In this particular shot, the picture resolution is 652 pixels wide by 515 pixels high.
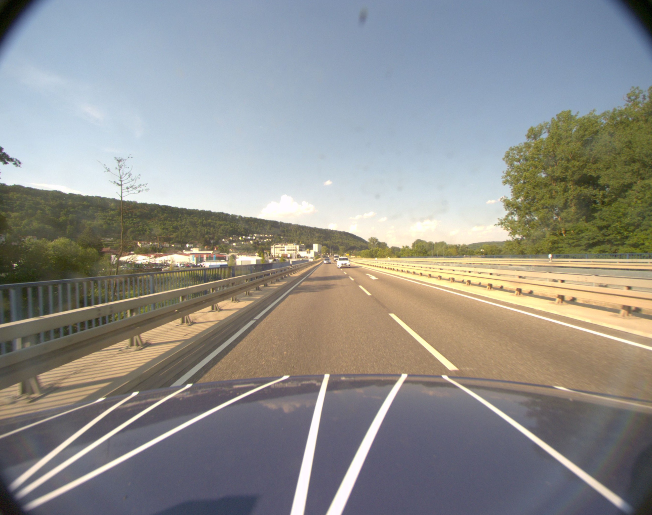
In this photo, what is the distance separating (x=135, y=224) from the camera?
16962mm

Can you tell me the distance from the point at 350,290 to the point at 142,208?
16.4m

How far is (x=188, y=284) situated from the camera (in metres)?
7.22

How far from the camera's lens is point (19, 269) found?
36.9 feet

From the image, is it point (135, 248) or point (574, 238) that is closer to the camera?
point (135, 248)

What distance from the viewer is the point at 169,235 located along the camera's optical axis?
57.6ft

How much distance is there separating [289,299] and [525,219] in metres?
70.6

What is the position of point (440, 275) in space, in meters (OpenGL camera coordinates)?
(5.93, -0.80, -12.03)

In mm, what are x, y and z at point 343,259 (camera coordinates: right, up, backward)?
(2359, 17, -33840)

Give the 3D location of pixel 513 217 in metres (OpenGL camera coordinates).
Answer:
(49.23, 11.14, -60.42)

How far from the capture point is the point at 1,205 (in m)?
9.51

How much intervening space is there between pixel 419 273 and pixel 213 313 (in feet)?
47.7

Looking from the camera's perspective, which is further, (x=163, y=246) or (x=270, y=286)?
(x=163, y=246)

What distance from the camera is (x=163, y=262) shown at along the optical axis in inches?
742

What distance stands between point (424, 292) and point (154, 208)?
19807mm

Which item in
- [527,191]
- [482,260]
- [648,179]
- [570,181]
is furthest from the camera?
[527,191]

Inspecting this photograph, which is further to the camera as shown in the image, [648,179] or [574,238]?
[574,238]

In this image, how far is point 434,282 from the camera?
1189 cm

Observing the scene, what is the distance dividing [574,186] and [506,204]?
13.0 meters

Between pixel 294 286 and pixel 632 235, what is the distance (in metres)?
50.1

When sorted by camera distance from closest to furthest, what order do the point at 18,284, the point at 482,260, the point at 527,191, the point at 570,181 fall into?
the point at 18,284, the point at 482,260, the point at 570,181, the point at 527,191

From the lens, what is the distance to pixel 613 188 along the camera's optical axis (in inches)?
1612

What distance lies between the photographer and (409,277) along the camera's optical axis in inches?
601
